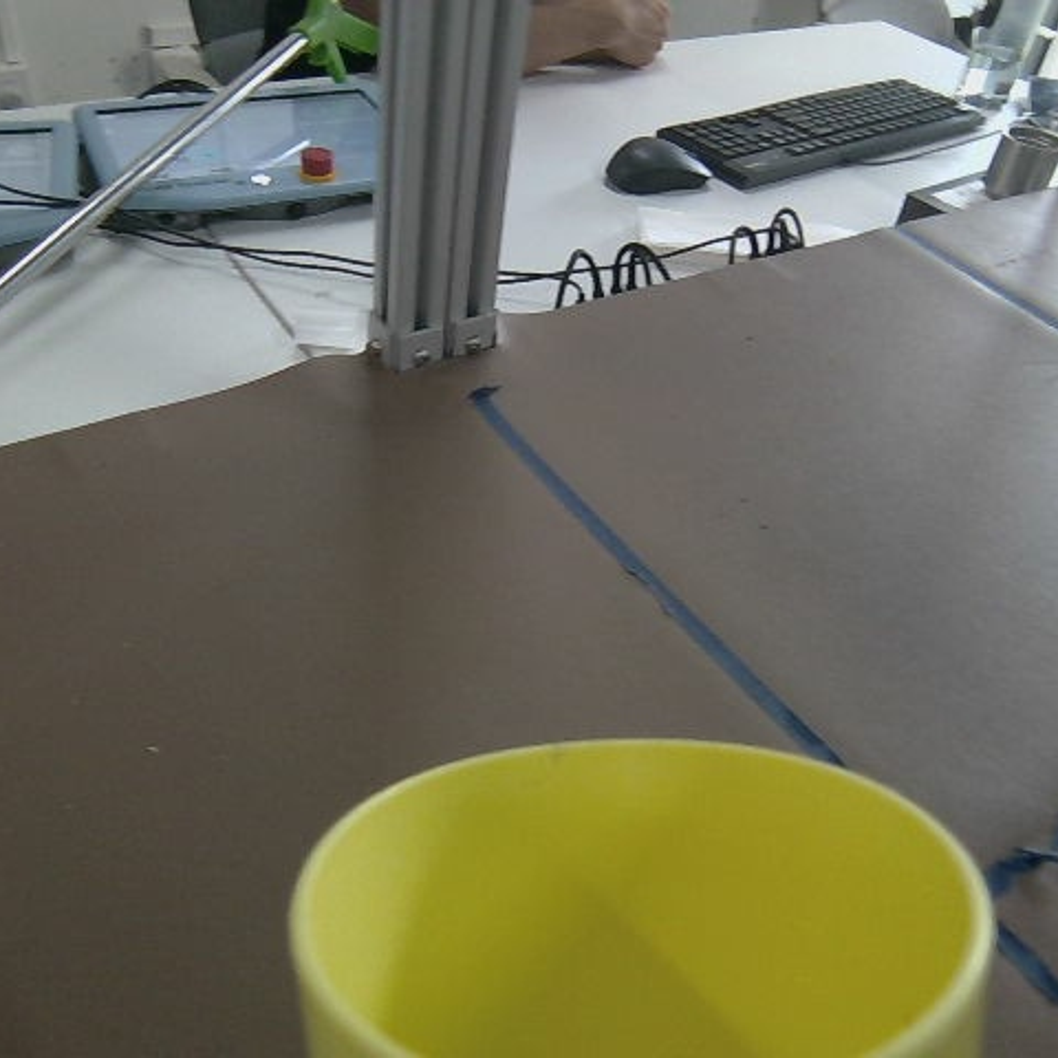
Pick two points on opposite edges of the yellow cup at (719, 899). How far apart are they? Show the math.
Actual span: about 8.2 cm
Opposite edges: (294, 899), (988, 899)
Span in the image = 988 - 294 = 694 px
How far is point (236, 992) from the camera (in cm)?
30.8
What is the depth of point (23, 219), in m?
0.792
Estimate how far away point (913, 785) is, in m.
0.389
